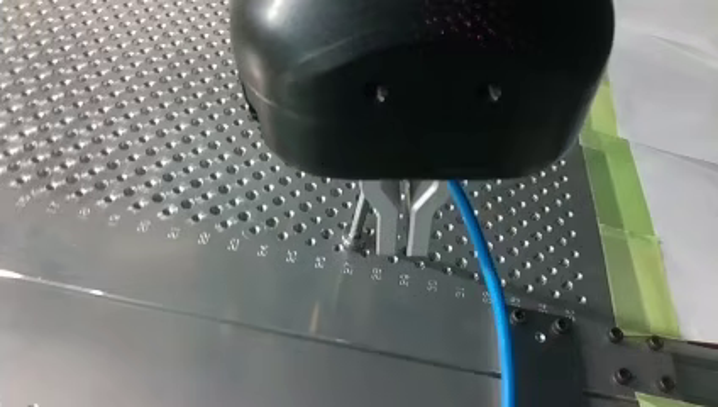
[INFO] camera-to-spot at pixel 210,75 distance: 45 centimetres
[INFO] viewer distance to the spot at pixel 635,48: 62 centimetres
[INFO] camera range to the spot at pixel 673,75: 61 centimetres
